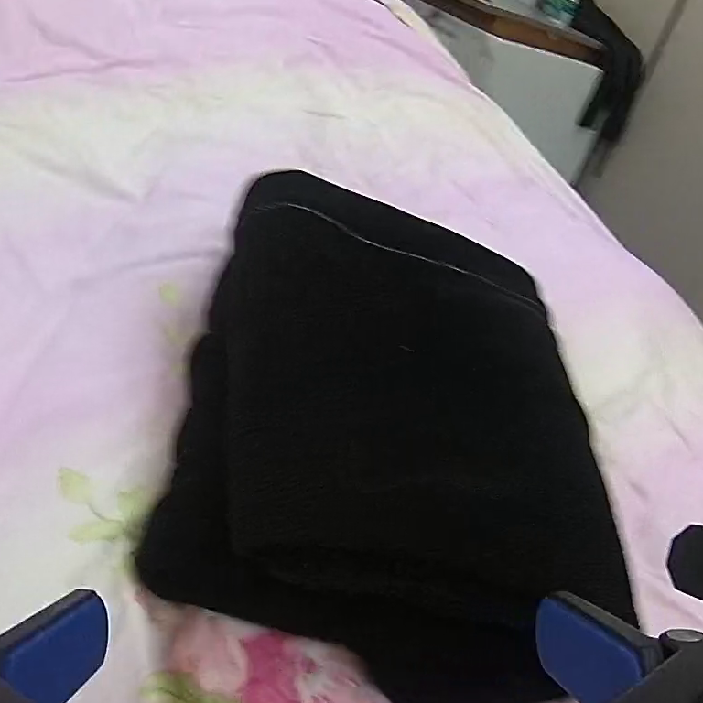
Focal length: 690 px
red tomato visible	No
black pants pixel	x=392, y=446
